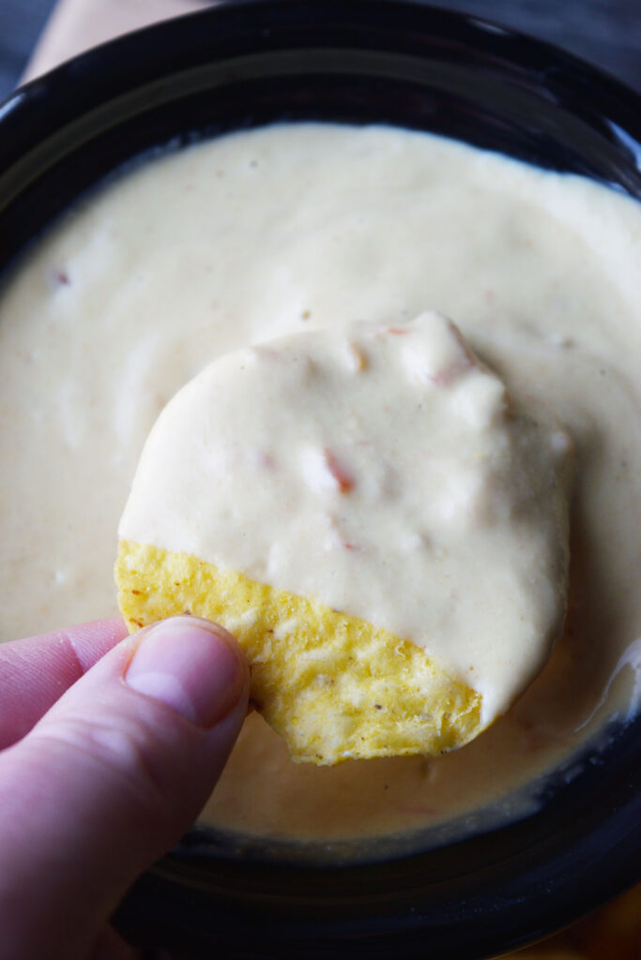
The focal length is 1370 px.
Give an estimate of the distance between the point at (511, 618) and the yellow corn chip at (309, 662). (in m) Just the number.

0.028

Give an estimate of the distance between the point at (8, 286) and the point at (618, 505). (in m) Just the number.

0.103

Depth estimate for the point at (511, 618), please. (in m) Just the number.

0.184

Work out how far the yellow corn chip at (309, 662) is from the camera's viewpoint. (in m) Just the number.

0.182

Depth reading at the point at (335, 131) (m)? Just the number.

0.230

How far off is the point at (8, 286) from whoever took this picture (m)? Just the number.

0.222

